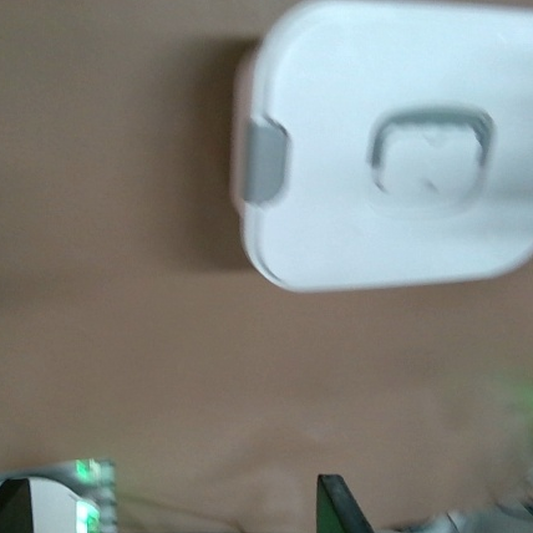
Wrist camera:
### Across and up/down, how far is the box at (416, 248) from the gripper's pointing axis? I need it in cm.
right by 21.6 cm, then up by 8.9 cm

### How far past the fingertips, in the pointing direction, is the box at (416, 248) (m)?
~0.321 m

